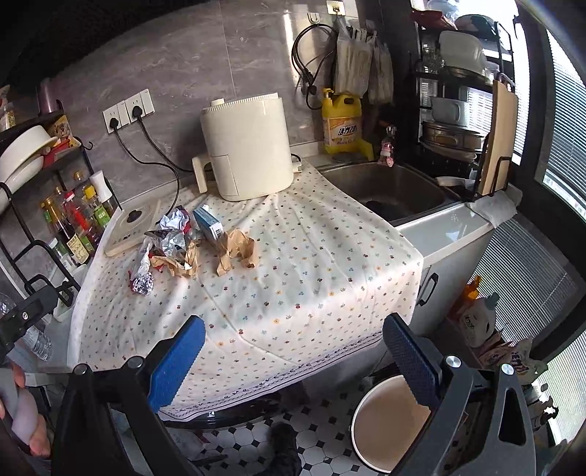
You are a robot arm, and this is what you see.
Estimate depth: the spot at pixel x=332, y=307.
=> 319 mm
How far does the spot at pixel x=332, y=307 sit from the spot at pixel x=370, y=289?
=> 66 mm
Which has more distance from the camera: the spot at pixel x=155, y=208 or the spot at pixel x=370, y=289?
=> the spot at pixel x=155, y=208
